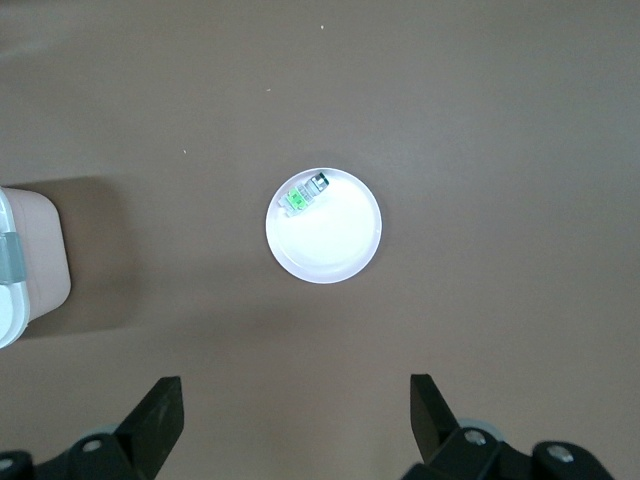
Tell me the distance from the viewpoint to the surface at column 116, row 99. around 0.617 meters
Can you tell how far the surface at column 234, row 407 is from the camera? around 0.665 meters
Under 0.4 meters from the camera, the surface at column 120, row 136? no
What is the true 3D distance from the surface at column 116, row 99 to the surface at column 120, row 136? around 0.059 meters
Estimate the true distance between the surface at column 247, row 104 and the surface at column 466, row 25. around 0.368 meters
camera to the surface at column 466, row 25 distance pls around 0.605 meters
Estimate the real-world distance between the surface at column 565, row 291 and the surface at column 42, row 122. around 0.906 meters
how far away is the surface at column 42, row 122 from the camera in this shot around 0.621 meters
